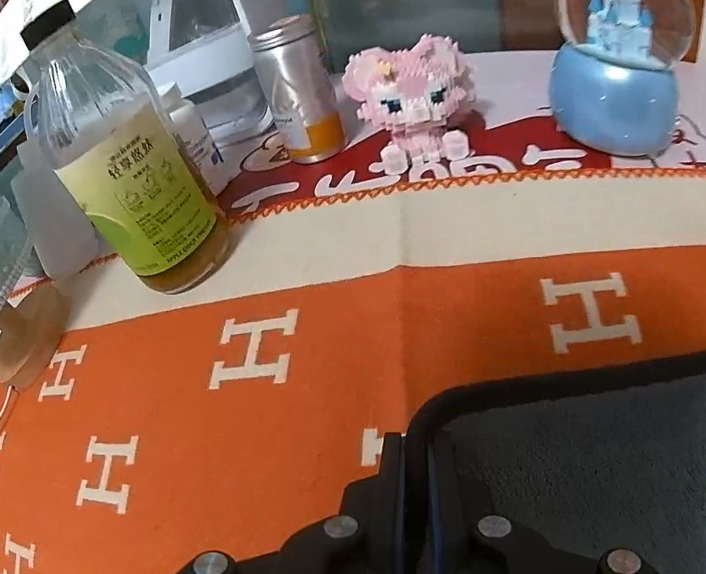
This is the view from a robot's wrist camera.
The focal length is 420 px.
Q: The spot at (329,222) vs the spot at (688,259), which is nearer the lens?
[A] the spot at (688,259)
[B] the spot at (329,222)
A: [A] the spot at (688,259)
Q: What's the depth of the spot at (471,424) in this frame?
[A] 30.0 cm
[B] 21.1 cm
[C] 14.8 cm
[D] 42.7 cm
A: [C] 14.8 cm
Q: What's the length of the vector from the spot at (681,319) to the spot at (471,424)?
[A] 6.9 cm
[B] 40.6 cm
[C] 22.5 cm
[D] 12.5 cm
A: [D] 12.5 cm
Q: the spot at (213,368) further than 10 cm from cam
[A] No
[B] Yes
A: [B] Yes
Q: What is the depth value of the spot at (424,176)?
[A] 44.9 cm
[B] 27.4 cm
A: [B] 27.4 cm
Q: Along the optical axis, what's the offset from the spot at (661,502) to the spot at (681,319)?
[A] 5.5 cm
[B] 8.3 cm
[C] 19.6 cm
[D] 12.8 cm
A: [A] 5.5 cm
